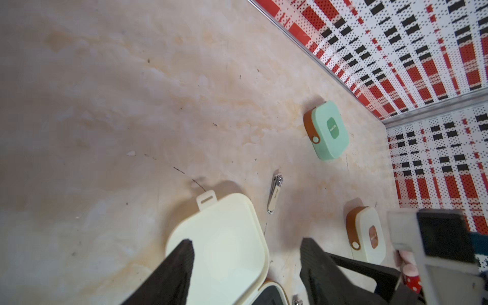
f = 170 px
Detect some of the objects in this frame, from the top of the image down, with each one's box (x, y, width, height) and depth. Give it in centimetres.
mint green square case: [303, 101, 46, 59], 33.9 cm
nail clipper: [267, 173, 16, 41], 26.3 cm
white plastic cutting board: [166, 190, 103, 115], 19.9 cm

